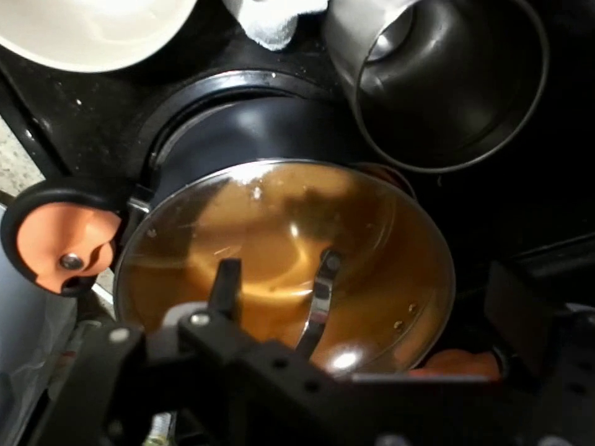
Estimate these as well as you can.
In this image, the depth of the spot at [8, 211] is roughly 239 mm.
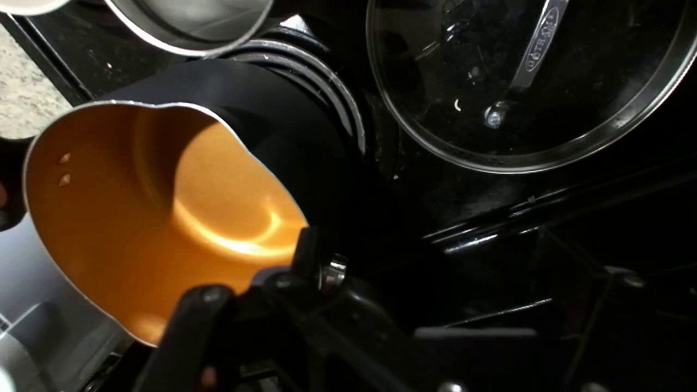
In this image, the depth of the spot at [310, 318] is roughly 94 mm.
